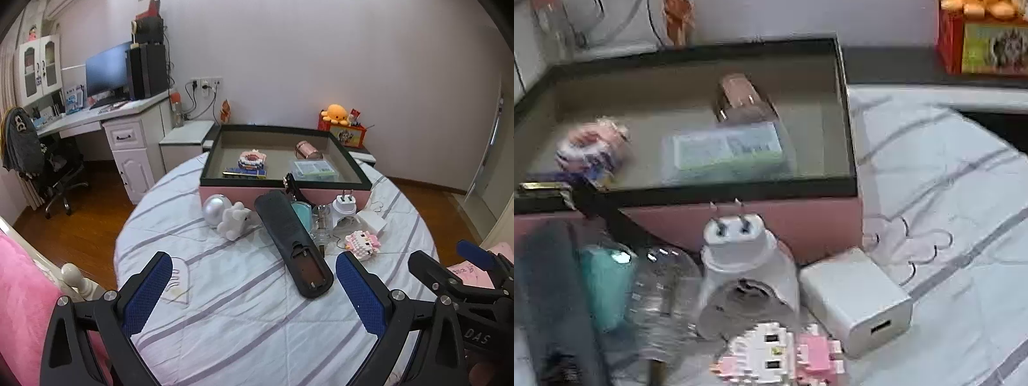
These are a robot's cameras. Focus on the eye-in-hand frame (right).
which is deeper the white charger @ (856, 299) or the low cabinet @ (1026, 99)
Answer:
the low cabinet
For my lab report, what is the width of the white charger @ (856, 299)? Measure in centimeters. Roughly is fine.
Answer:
Something like 6 cm.
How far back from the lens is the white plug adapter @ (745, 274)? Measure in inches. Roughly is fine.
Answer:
That's 10 in.
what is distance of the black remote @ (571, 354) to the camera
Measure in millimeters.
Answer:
It's 242 mm away.
